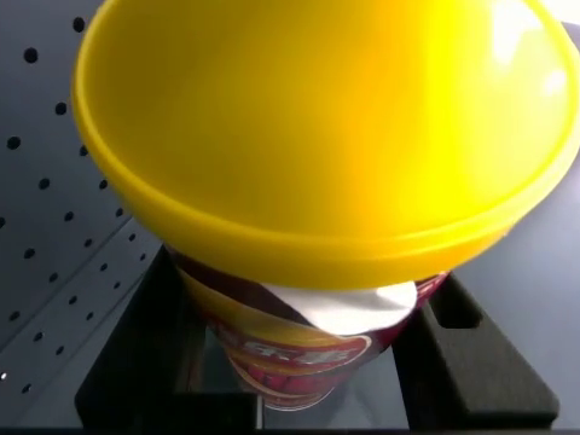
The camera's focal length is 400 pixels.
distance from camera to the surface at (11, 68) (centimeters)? 14.8 cm
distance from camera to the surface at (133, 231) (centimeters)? 24.3 cm
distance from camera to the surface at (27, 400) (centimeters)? 20.5 cm
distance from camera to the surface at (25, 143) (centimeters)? 16.3 cm
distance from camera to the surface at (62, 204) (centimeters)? 19.1 cm
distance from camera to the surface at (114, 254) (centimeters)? 23.4 cm
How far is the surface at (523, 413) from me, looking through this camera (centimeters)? 6.3 cm
